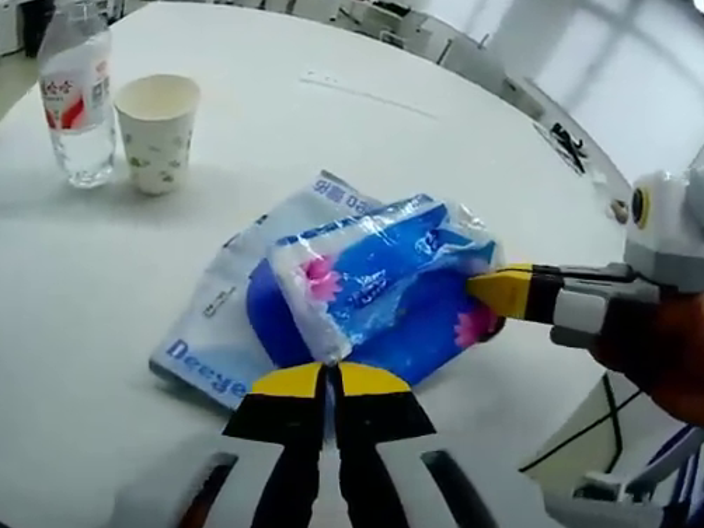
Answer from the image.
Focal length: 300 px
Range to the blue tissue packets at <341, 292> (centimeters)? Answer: 14.4
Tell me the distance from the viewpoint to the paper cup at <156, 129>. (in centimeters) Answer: 14.4
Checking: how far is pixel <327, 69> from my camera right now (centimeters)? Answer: 47.5
